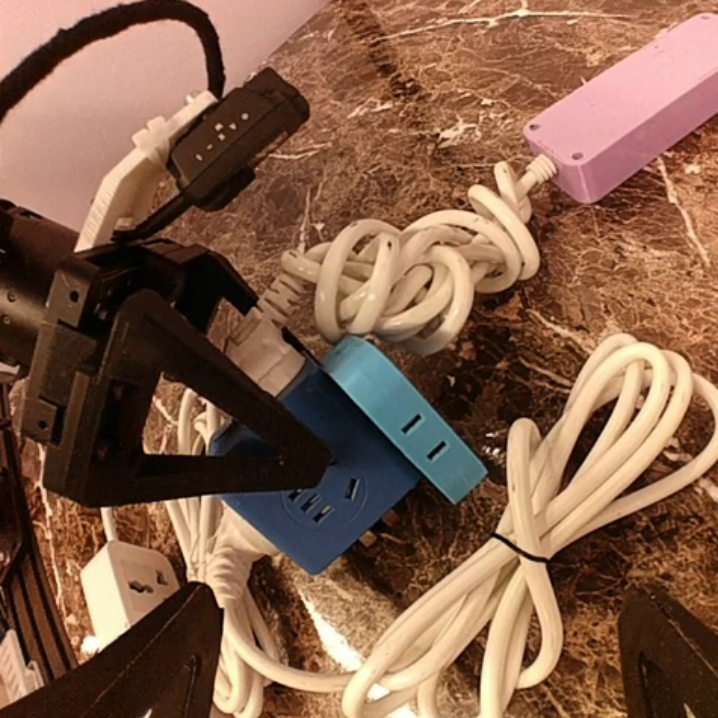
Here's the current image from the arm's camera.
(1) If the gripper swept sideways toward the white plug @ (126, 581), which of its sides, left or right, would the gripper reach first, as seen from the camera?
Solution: right
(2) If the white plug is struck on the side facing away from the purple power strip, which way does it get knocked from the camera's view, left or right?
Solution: right
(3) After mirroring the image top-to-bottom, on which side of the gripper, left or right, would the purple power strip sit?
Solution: right
